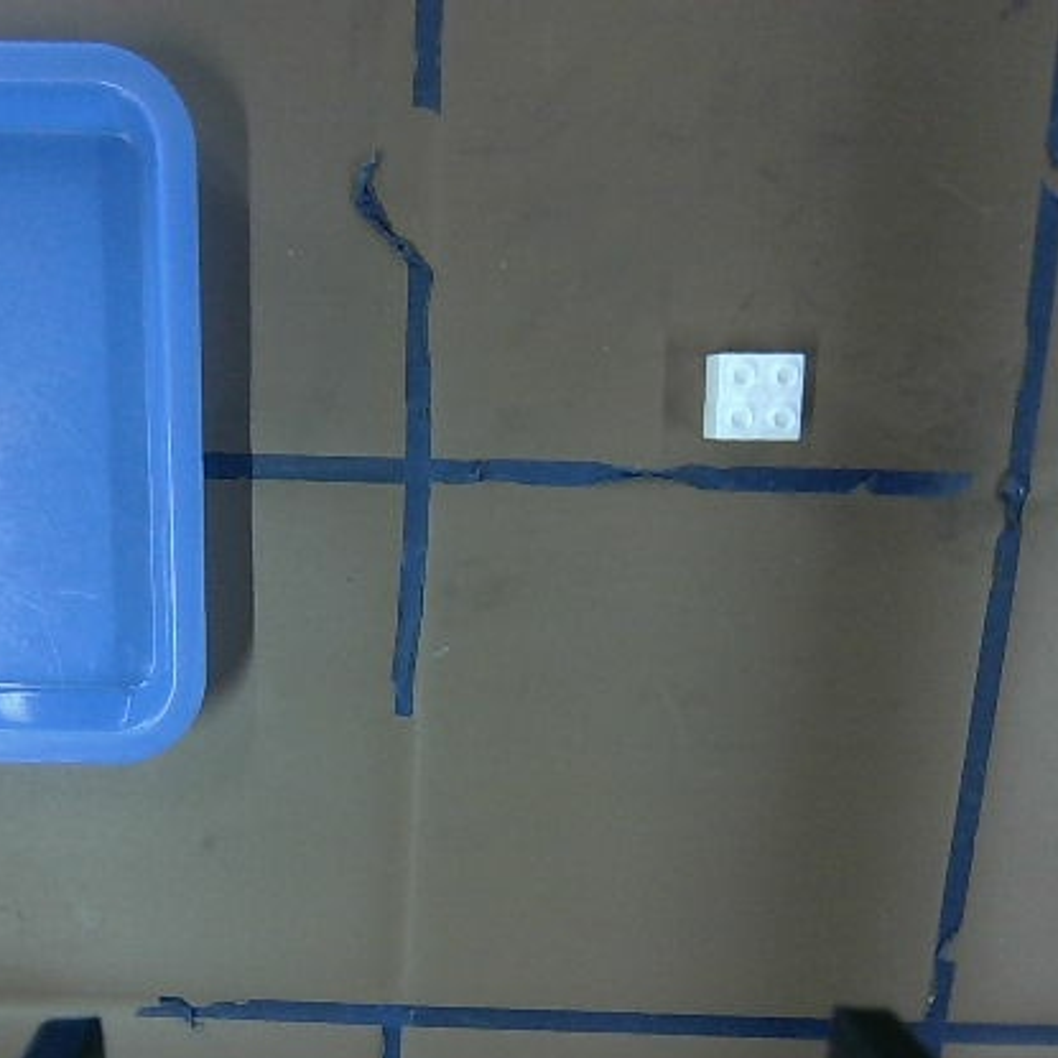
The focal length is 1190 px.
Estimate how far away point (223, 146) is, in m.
0.445
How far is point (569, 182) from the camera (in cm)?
44.6
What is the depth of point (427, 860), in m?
0.505
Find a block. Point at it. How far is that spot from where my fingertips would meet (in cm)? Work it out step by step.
Where the fingertips would meet: pixel (459, 1038), depth ≈ 16.0 cm
Block: pixel (755, 388), depth ≈ 44.1 cm
Forward = object depth − fingertip depth = 44.1 − 16.0 = 28.1 cm
Right of the fingertips ≈ 13.1 cm
Down from the fingertips ≈ -14.1 cm
Total distance = √(forward² + right² + down²) = √(28.1² + 13.1² + (-14.1)²) = 34.1 cm
